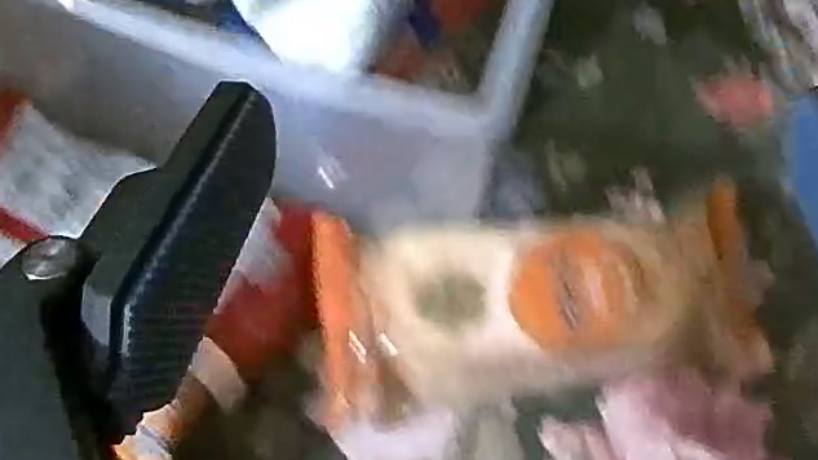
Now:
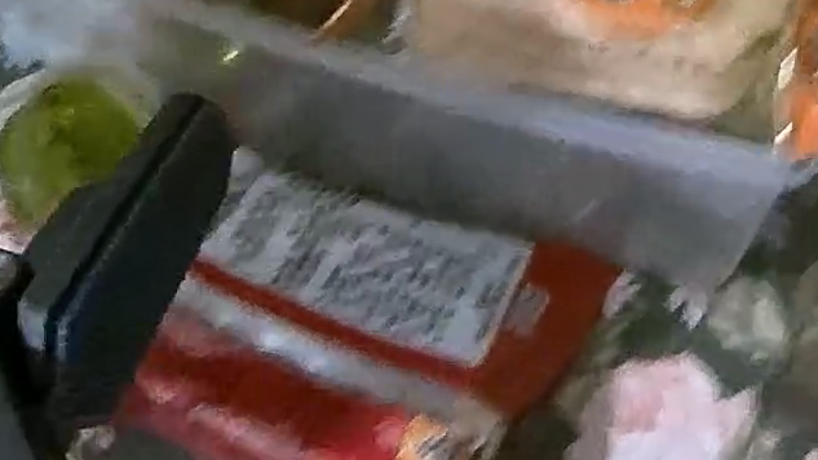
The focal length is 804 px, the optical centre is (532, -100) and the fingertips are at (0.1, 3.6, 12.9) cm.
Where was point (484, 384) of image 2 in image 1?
[225, 331]
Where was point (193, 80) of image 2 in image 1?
out of view
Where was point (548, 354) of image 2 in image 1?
[286, 307]
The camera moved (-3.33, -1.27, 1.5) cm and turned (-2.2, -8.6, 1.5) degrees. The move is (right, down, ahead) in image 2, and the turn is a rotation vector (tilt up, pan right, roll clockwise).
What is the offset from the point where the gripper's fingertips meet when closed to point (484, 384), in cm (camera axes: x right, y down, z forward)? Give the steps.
Match in image 1: (225, 331)
Lens distortion: too large to triangulate
Depth by eye ≈ 14.5 cm
Right of the camera ≈ -1.0 cm
Down from the camera ≈ 10.1 cm
From the fingertips = (right, down, depth) − fingertips = (-1.0, 10.1, 14.5) − (0.1, 3.6, 12.9) = (-1.1, 6.5, 1.6) cm
Between the fingers? no
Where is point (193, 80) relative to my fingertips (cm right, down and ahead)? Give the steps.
Match in image 1: out of view, so can't triangulate
Depth by eye ≈ 19.2 cm
Right of the camera ≈ -8.8 cm
Down from the camera ≈ 4.7 cm
From the fingertips = (right, down, depth) − fingertips = (-8.8, 4.7, 19.2) − (0.1, 3.6, 12.9) = (-8.9, 1.1, 6.3) cm
Between the fingers? no
